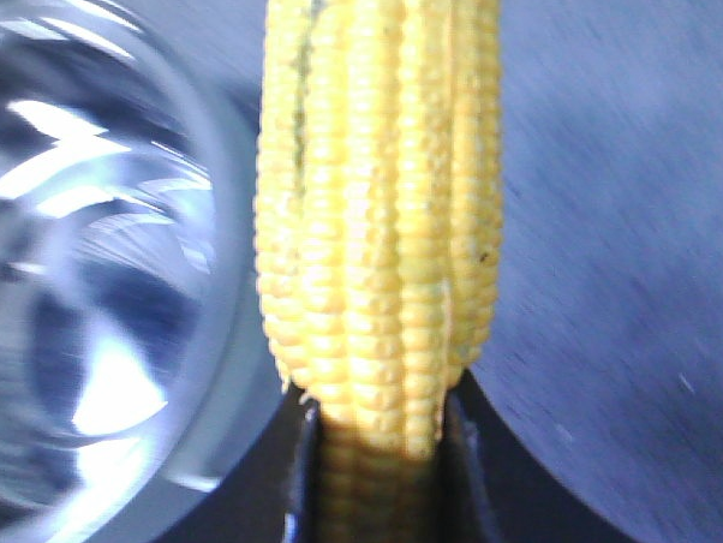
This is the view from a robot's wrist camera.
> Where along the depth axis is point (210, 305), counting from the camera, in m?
Its depth is about 0.193 m.
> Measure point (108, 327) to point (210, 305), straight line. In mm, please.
It's about 149 mm.
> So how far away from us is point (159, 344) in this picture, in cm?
Roughly 30.7 cm.
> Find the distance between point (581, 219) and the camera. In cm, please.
Roughly 30.9 cm.
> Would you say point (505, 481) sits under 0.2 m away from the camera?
yep
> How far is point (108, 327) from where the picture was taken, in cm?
It's 31.4 cm away.
